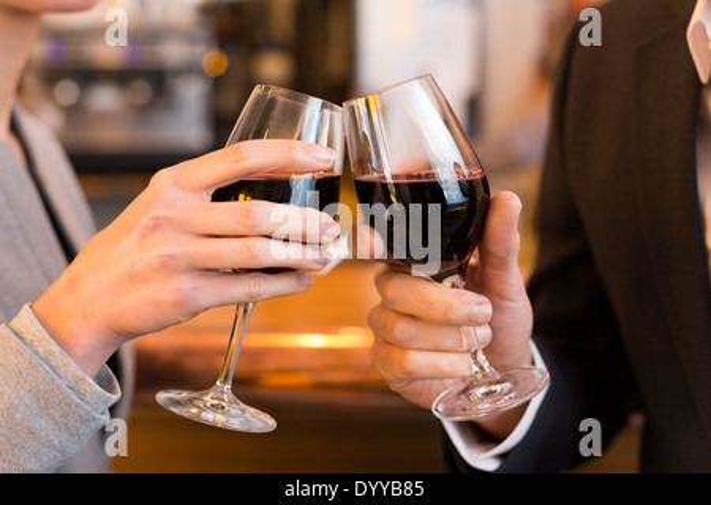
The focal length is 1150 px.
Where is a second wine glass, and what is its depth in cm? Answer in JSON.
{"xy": [277, 190], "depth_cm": 62.9}
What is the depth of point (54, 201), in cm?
87.8
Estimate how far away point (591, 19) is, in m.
0.850
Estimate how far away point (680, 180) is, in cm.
76.1
